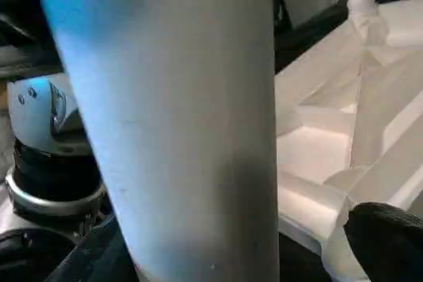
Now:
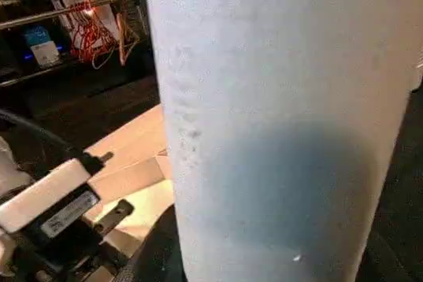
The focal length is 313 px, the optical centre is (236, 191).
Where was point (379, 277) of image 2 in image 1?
on the gripper
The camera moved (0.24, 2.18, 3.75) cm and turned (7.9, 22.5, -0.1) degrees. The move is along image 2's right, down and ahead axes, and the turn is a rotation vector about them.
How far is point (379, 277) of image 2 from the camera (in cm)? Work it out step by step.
In image 1: it moves with the camera, so can't triangulate
Depth by eye ≈ 6.8 cm
